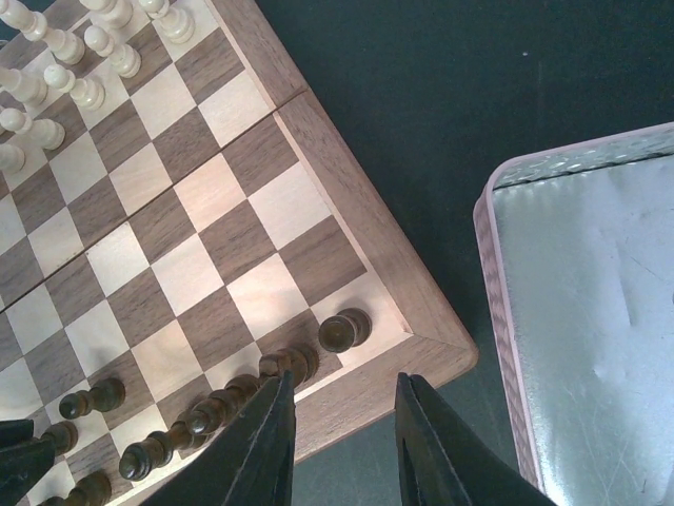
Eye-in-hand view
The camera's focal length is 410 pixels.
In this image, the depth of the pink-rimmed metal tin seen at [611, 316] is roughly 6.8 in.
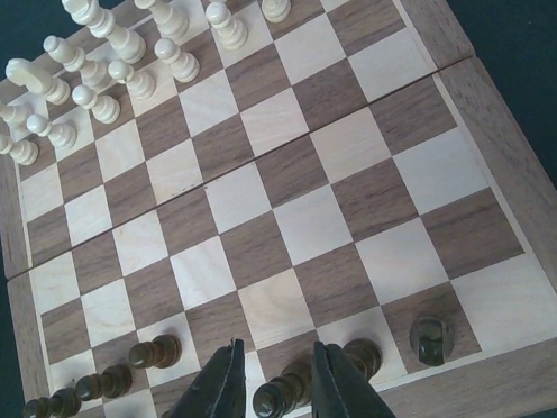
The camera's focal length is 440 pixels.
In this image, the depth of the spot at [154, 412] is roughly 8.4 in.
